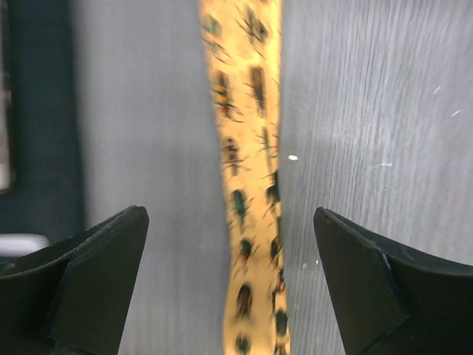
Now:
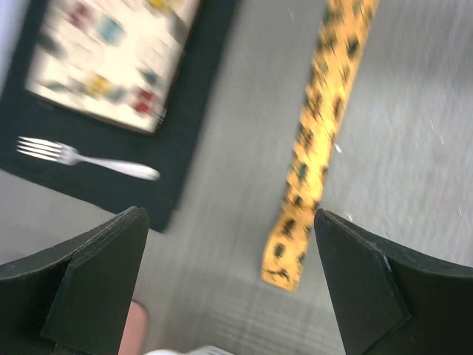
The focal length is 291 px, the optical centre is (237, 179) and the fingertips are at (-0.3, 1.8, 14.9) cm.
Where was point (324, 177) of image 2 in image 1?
[272, 202]
